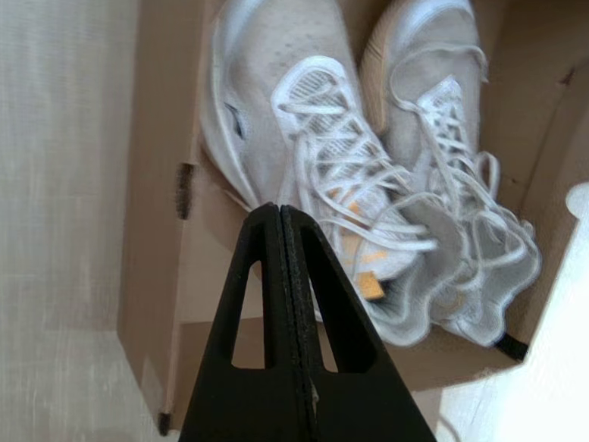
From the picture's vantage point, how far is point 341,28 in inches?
13.44

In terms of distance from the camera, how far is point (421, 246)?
1.155 feet

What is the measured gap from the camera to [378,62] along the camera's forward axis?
1.245 feet

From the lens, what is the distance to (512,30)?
0.473m

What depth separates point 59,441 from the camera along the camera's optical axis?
15.67 inches

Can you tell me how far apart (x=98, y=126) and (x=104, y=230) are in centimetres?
7.9

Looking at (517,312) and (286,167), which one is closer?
(286,167)

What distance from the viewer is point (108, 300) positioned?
0.386 metres

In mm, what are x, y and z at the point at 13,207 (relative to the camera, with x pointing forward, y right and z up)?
(328, -198, 10)

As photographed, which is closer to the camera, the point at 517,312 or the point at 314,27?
the point at 314,27

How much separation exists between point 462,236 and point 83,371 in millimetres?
314

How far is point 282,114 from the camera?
333 mm

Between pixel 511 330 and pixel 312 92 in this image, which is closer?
pixel 312 92

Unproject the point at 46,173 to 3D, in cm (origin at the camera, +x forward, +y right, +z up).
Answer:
(33.4, -17.6, 3.4)

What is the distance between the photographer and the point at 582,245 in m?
0.733

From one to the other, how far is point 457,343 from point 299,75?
0.267 m

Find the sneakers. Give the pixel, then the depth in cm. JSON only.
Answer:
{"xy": [326, 114], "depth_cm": 34.3}

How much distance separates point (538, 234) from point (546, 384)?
47.6cm
